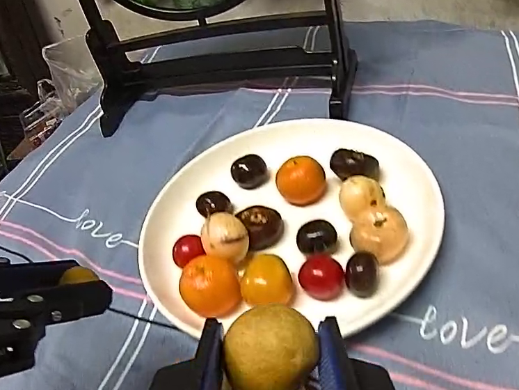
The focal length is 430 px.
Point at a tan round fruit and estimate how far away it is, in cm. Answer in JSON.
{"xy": [269, 344], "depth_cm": 11.0}
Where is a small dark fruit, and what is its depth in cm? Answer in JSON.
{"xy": [362, 271], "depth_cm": 29.2}
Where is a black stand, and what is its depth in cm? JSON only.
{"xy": [242, 58], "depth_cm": 53.2}
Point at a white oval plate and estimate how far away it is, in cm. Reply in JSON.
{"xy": [412, 186], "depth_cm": 35.2}
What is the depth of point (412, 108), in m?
0.45
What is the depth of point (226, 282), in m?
0.31
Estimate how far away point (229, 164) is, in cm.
43.7
